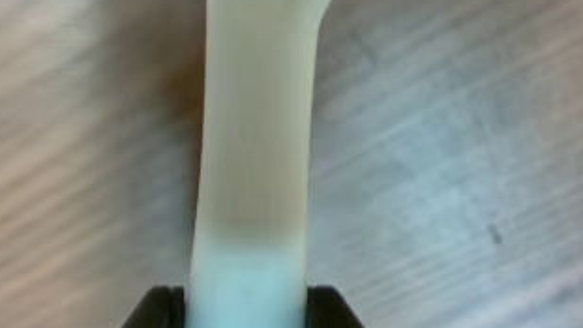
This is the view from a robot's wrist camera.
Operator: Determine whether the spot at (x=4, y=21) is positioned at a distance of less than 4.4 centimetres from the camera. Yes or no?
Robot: No.
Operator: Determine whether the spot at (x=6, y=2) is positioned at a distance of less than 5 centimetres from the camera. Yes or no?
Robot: No.
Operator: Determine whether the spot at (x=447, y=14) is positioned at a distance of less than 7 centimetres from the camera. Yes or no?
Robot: No.
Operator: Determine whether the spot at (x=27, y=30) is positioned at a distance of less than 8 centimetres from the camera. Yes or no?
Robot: No.
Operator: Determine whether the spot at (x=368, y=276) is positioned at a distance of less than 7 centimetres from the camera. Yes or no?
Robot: No.
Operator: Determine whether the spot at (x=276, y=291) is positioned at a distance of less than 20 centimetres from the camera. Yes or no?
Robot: Yes.
